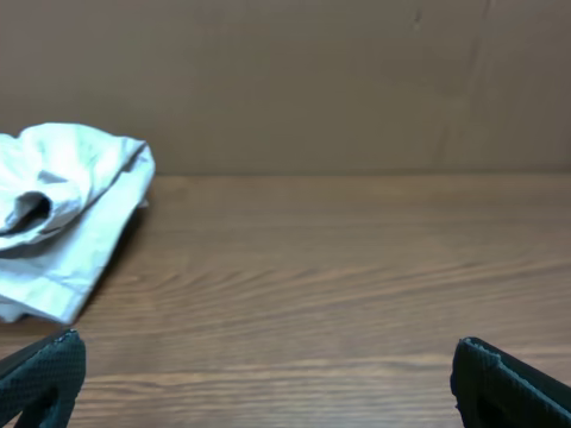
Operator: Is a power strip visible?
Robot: No.
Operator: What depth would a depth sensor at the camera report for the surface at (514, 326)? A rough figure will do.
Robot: 36cm.
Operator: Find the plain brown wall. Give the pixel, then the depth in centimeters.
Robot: (306, 83), 56cm
